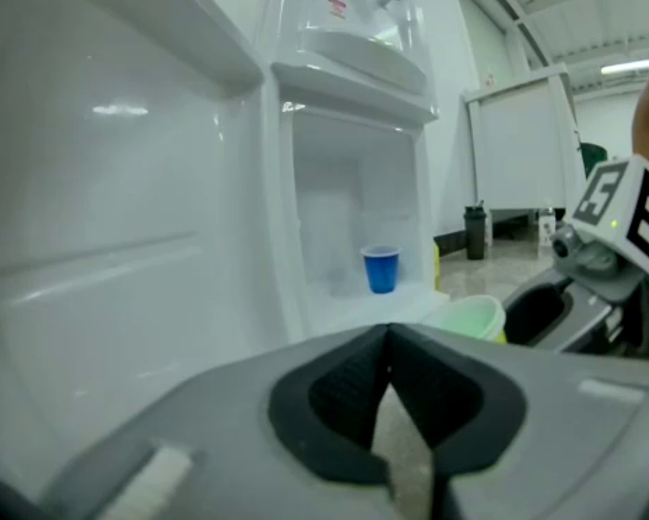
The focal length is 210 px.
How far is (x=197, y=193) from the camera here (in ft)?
0.546

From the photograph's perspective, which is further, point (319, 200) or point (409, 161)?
point (319, 200)

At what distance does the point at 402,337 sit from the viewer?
0.304ft

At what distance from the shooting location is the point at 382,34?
0.230m

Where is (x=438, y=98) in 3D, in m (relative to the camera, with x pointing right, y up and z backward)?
(0.479, 0.722, -0.672)

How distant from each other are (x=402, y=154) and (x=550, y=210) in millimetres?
742

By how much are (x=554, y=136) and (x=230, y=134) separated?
1.101 meters

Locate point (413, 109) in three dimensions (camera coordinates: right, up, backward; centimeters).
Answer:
(13.3, 24.2, -26.3)

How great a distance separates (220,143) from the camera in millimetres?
176

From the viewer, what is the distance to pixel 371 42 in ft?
0.563

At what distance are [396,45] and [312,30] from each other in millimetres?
208

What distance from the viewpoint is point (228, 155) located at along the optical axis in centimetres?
18.3

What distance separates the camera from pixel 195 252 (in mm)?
168

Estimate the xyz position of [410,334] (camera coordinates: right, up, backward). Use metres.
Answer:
(0.038, -0.036, -0.092)

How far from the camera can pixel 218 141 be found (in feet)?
0.574

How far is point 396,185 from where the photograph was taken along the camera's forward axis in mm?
368

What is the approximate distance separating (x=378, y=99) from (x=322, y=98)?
83 millimetres

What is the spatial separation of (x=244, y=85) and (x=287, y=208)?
0.449ft

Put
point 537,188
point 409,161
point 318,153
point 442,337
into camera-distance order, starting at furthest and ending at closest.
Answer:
point 537,188 → point 318,153 → point 409,161 → point 442,337

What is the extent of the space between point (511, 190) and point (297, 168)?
37.96 inches

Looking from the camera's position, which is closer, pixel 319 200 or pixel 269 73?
pixel 269 73

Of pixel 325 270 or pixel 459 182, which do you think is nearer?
pixel 325 270

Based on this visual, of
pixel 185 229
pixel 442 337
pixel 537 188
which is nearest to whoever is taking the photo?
pixel 442 337
